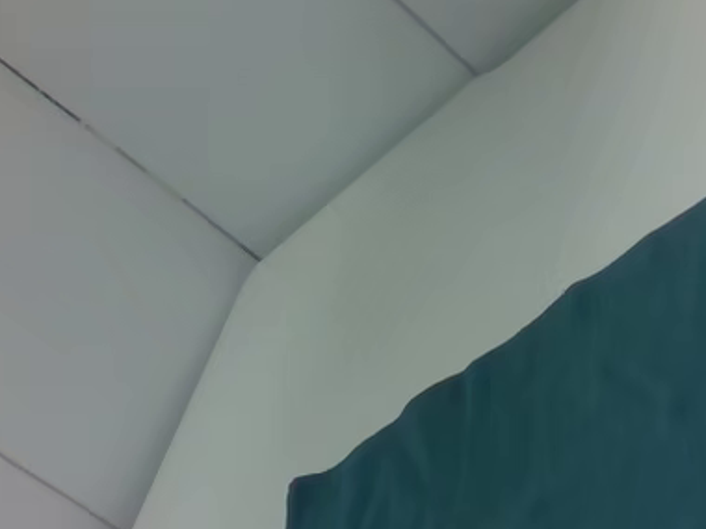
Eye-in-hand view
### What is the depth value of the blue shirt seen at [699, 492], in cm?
46 cm

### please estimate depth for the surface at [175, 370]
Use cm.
122 cm

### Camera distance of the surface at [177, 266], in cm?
128 cm

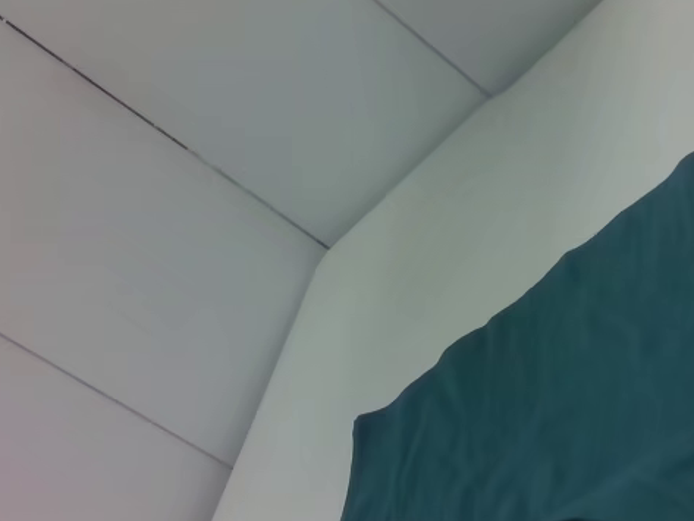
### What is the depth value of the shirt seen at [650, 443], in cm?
45 cm

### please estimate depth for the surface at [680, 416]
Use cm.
45 cm

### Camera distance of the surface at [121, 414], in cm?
109 cm

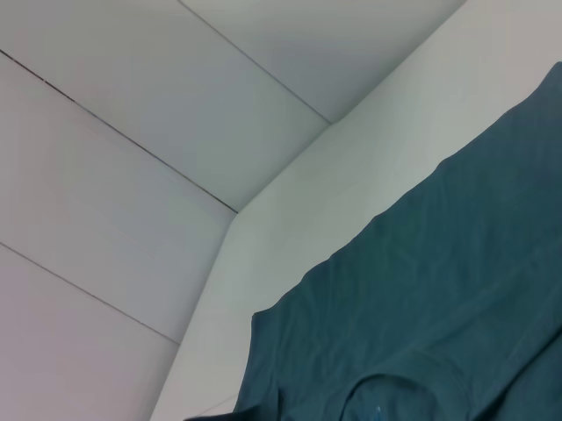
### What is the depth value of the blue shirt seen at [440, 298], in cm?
48 cm

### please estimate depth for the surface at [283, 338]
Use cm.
70 cm

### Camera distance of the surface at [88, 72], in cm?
116 cm

